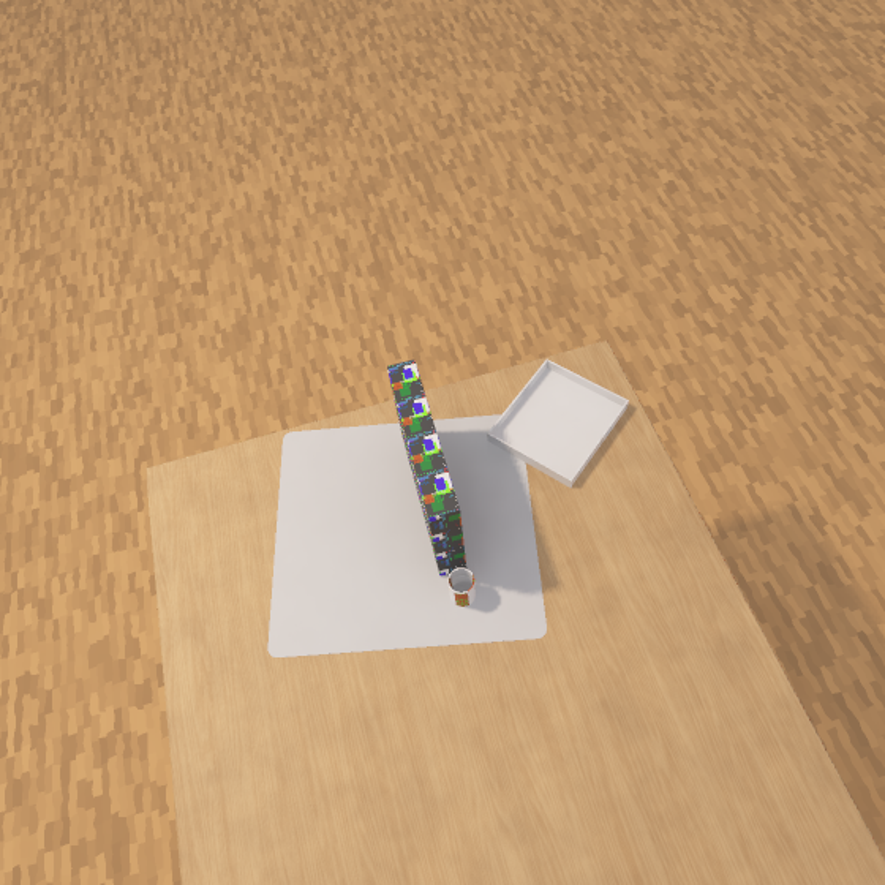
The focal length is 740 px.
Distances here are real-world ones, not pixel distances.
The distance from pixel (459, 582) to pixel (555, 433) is 0.266 m.
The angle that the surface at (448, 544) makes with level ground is 90 degrees.
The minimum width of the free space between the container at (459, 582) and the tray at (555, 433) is 0.194 m.
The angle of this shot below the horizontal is 58 degrees.
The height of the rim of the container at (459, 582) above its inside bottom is 0.044 m.
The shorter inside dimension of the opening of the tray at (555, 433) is 0.135 m.
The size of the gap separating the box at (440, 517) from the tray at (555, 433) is 0.082 m.
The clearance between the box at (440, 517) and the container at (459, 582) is 0.015 m.
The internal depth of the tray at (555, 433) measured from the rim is 0.017 m.
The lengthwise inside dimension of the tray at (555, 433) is 0.155 m.
